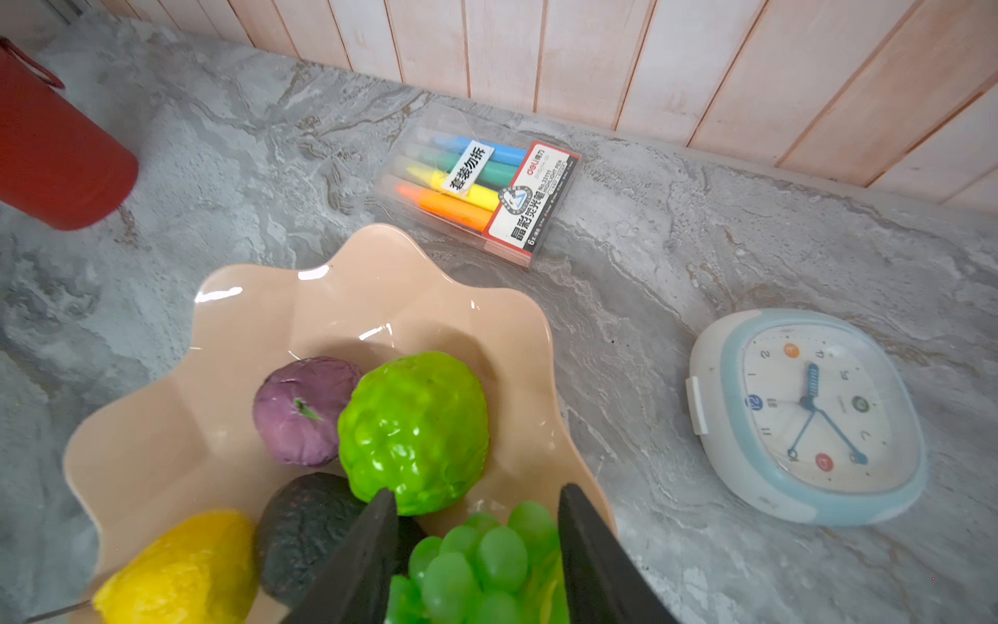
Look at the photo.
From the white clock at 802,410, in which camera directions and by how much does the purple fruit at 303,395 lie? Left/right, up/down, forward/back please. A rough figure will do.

Left: 253 mm, up: 9 mm and back: 5 mm

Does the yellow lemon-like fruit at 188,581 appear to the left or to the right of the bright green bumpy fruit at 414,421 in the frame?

Left

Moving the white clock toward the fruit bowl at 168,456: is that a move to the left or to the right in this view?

Left

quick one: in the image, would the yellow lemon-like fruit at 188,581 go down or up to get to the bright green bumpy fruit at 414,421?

Up

